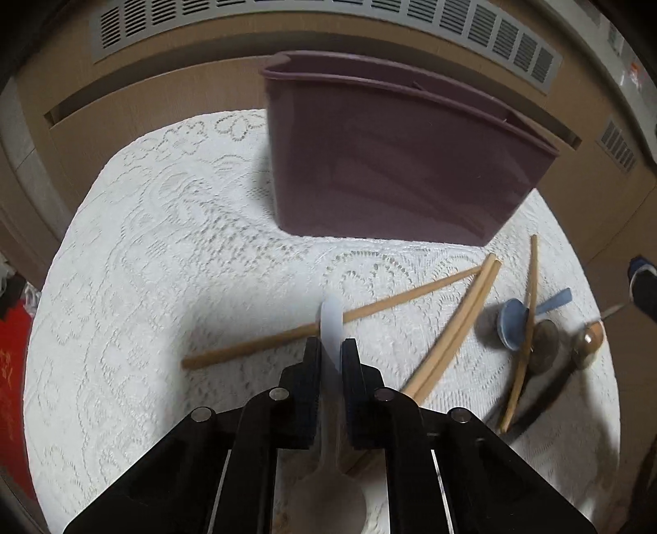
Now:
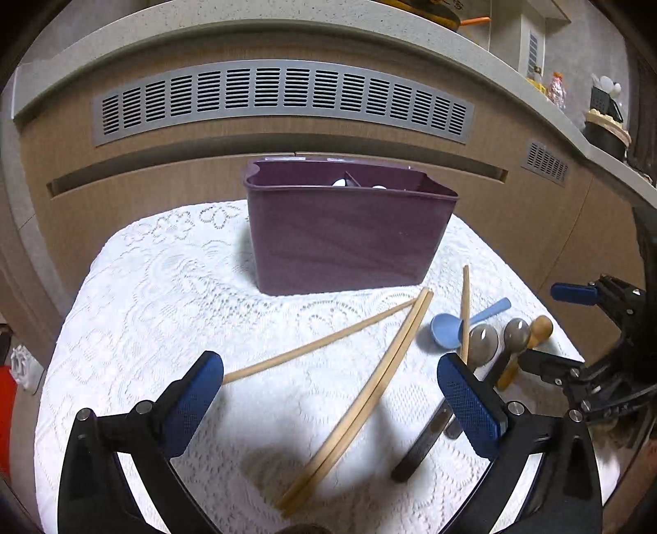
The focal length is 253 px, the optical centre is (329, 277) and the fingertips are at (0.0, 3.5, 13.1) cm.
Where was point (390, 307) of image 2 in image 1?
[449, 274]
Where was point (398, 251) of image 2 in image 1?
[468, 198]
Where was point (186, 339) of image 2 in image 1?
[174, 290]
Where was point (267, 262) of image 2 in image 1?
[291, 186]
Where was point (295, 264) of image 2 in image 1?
[330, 194]
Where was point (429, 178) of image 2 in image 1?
[516, 117]
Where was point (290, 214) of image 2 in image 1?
[331, 121]
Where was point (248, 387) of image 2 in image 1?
[247, 370]
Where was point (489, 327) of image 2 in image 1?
[551, 325]
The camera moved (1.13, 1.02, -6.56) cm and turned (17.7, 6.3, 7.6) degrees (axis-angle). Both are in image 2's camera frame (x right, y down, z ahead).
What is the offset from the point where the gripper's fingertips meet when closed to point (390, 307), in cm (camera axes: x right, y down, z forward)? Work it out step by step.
Match in image 1: (449, 274)
Lens distortion: too large to triangulate
Depth by eye ≈ 23.6 cm
Right of the camera = (x − centre x) × depth ÷ focal length = (390 − 329) × 23.6 ÷ 253 = 5.7 cm
Down from the camera = (y − centre y) × depth ÷ focal length = (307 − 277) × 23.6 ÷ 253 = 2.8 cm
Offset = (right, down, depth) − fingertips = (5.7, 2.8, 23.6) − (0.0, 3.5, 13.1) = (5.7, -0.7, 10.5) cm
Between the fingers? no
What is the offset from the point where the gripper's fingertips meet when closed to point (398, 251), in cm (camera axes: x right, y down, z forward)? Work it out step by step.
Match in image 1: (468, 198)
Lens distortion: too large to triangulate
Depth by eye ≈ 22.4 cm
Right of the camera ≈ 6.3 cm
Down from the camera ≈ -2.4 cm
Offset = (right, down, depth) − fingertips = (6.3, -2.4, 22.4) − (0.0, 3.5, 13.1) = (6.3, -5.9, 9.3) cm
Between the fingers? no
